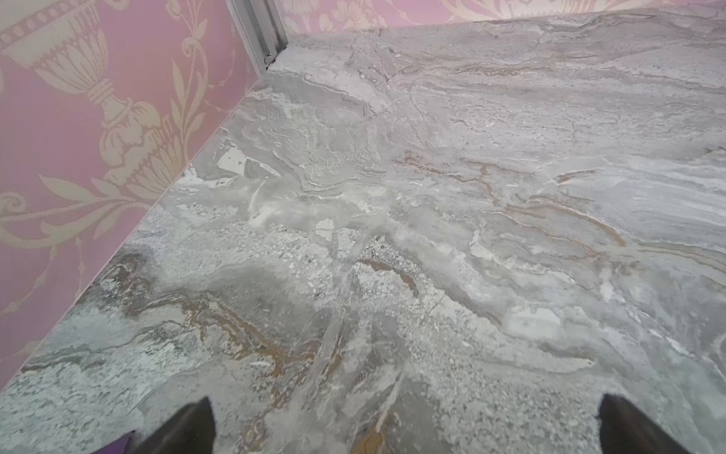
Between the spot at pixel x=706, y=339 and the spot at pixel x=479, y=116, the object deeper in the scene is the spot at pixel x=479, y=116.
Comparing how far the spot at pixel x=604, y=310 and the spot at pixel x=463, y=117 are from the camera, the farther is the spot at pixel x=463, y=117.
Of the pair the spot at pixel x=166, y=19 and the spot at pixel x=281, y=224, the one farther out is the spot at pixel x=166, y=19.
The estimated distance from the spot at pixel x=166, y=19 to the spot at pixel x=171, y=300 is 26.2 centimetres.
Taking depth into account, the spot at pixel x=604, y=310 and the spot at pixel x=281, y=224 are 17.9 centimetres apart.
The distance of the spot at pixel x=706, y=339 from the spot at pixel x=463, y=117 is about 18.5 centimetres.
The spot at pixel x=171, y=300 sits 23.5 centimetres from the camera.
